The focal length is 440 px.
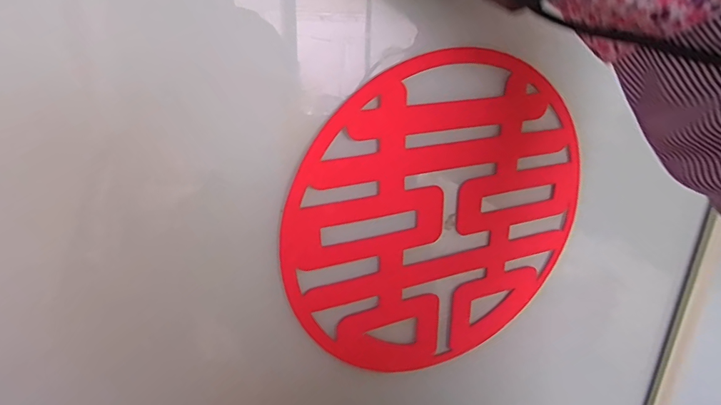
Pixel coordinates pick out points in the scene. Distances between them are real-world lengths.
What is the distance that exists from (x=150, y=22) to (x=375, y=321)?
11.03 inches

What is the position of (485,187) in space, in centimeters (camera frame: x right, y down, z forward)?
(10.1, -1.2, 35.3)

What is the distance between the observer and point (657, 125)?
244mm

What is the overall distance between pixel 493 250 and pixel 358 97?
0.617 feet

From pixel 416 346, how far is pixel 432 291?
0.172 feet

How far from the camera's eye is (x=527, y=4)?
0.786 feet

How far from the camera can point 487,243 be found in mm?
373

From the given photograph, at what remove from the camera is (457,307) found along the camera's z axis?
389 millimetres

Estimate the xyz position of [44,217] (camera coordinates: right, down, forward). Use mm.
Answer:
(-233, 11, 322)

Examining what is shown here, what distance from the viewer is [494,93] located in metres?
0.324

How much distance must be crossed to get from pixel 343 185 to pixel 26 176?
223 mm

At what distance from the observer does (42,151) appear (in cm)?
30.9

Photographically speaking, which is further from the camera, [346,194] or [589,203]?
[589,203]

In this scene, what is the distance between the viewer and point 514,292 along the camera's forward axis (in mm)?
406

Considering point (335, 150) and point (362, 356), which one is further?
point (362, 356)

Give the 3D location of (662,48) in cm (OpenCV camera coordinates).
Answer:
(15.4, -7.9, 22.2)

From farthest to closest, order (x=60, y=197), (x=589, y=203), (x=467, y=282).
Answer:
(x=589, y=203)
(x=467, y=282)
(x=60, y=197)

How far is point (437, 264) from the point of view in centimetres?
36.2

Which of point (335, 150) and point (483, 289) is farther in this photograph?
point (483, 289)

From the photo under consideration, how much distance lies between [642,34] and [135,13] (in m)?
0.315

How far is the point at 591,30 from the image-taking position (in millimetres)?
239

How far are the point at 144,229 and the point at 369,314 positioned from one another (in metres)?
0.203

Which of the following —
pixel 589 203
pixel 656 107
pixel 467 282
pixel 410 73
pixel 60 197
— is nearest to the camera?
pixel 656 107
